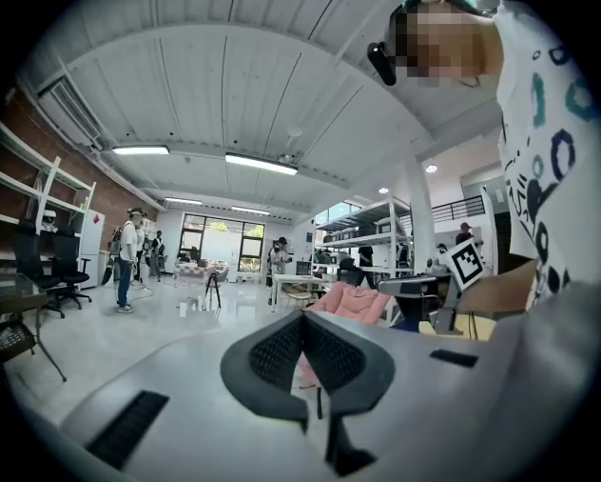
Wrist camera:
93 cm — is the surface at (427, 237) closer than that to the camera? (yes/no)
No

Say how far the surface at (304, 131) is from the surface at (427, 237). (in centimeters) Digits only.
225.2

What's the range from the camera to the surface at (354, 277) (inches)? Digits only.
72.2

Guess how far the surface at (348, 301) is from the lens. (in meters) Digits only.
1.280

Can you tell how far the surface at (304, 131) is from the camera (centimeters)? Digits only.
184.0

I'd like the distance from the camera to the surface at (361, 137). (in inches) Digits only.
71.6

